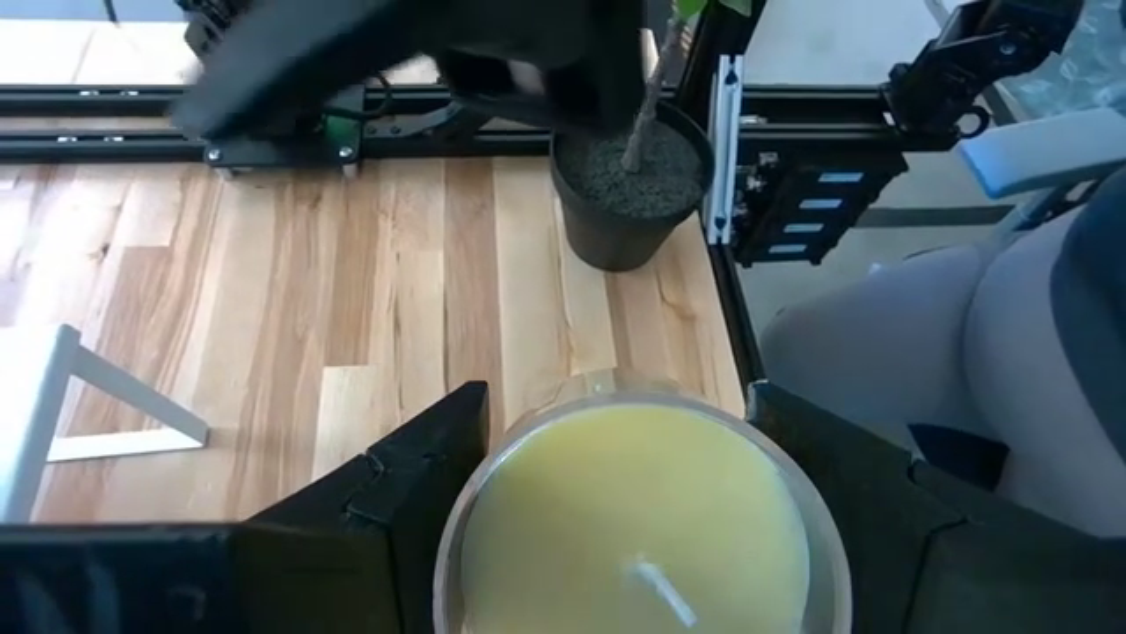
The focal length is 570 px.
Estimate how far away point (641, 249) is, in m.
0.450
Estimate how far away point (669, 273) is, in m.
0.493
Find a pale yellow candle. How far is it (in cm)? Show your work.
Pixel: (636, 534)
Opposite edges: (468, 519), (799, 519)
Size in the image = 799 - 468 = 331 px
True size ≈ 4.0 cm
Distance = focal length * true size / size in the image = 570 * 4.0 / 331 = 6.9 cm
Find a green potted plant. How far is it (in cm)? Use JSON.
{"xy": [630, 178], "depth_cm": 41.9}
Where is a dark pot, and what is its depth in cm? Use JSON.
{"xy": [616, 240], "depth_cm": 43.5}
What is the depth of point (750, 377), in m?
0.452
